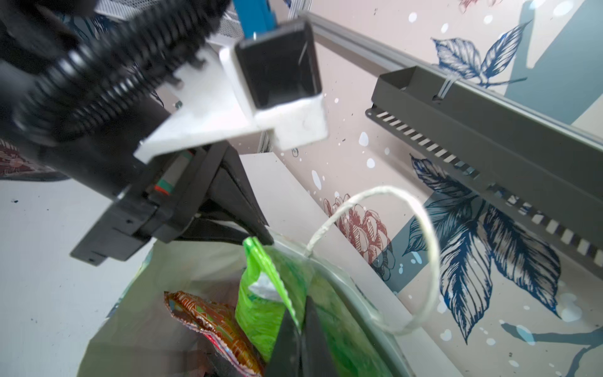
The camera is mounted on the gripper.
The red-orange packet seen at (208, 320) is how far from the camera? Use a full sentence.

Looking through the camera, the red-orange packet seen at (208, 320) is about 155mm away.

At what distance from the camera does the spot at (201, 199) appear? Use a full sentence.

The spot at (201, 199) sits 113mm from the camera.

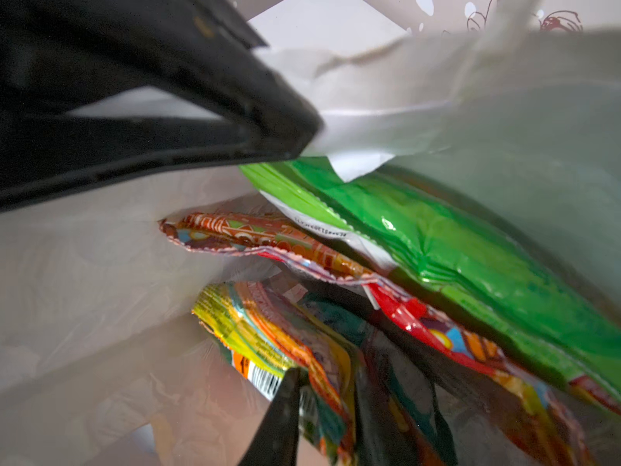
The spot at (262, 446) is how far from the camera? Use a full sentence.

Looking through the camera, the spot at (262, 446) is about 63mm away.

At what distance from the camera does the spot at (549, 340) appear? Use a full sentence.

The spot at (549, 340) sits 85mm from the camera.

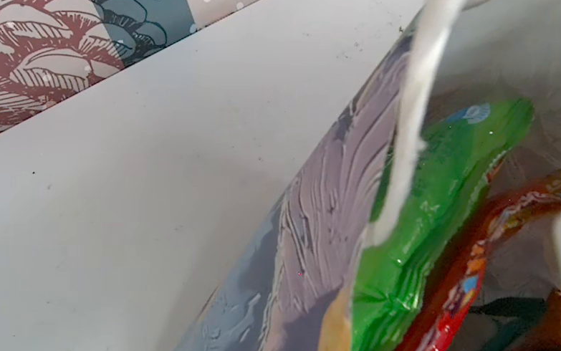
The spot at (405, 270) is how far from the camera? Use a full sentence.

Looking through the camera, the spot at (405, 270) is about 149mm away.

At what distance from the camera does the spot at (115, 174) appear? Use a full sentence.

The spot at (115, 174) sits 447mm from the camera.

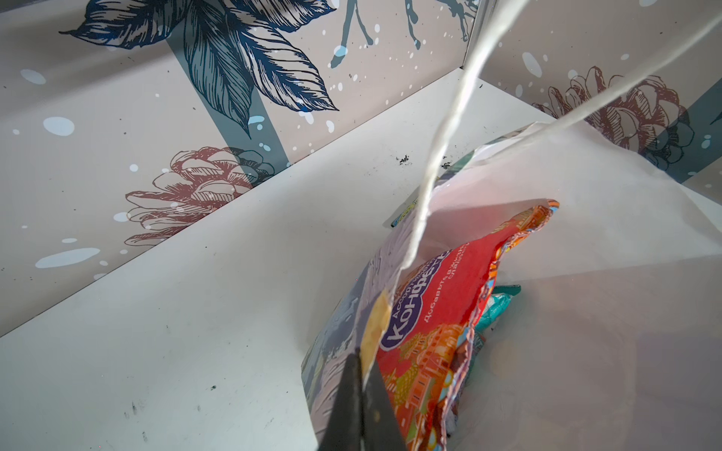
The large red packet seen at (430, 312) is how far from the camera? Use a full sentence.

Looking through the camera, the large red packet seen at (430, 312) is about 180mm away.

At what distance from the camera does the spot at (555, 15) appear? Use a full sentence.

The spot at (555, 15) sits 520mm from the camera.

